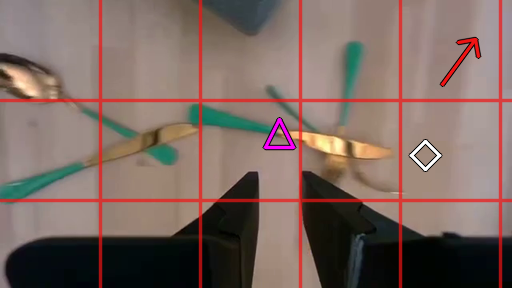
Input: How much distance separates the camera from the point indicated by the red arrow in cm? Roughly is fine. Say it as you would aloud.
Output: Twenty-nine centimetres.
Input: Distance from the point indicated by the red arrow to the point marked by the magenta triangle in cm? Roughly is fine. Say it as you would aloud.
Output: Twenty-five centimetres.
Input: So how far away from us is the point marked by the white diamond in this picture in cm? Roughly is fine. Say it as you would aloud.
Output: Thirty-one centimetres.
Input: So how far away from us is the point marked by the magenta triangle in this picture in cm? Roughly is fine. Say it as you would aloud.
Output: Twenty-nine centimetres.
